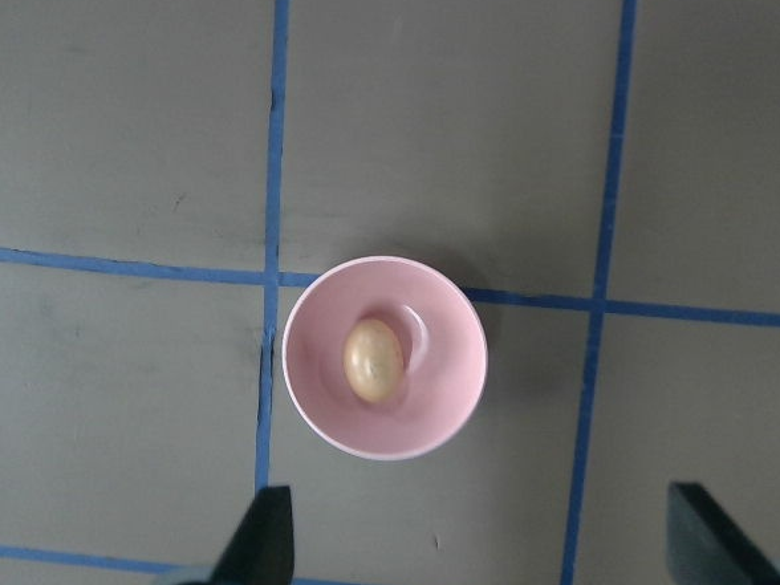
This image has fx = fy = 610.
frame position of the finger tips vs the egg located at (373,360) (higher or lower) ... lower
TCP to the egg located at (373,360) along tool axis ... 29 cm
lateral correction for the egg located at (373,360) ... left
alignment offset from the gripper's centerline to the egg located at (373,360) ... left 5 cm, then down 3 cm
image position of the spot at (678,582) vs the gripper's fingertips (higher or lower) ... lower
